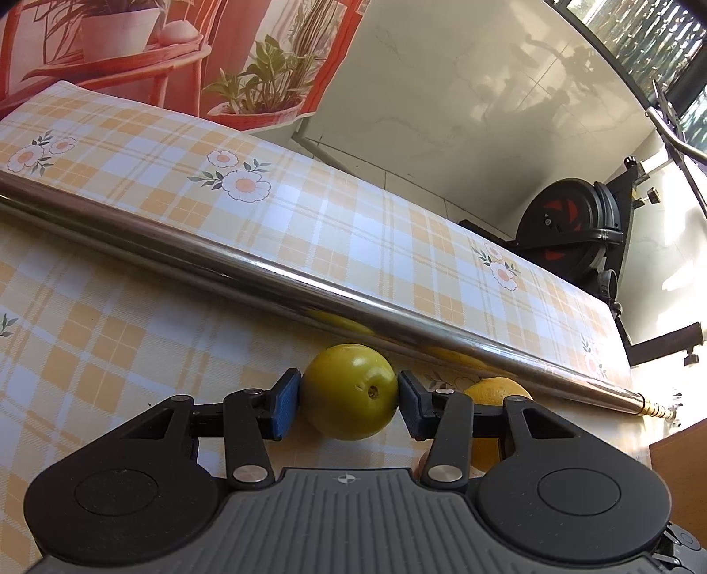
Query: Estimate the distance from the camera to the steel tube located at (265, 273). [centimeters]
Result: 17.1 cm
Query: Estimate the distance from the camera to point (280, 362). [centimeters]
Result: 17.6 cm
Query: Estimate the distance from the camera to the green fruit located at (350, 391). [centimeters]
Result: 12.7 cm
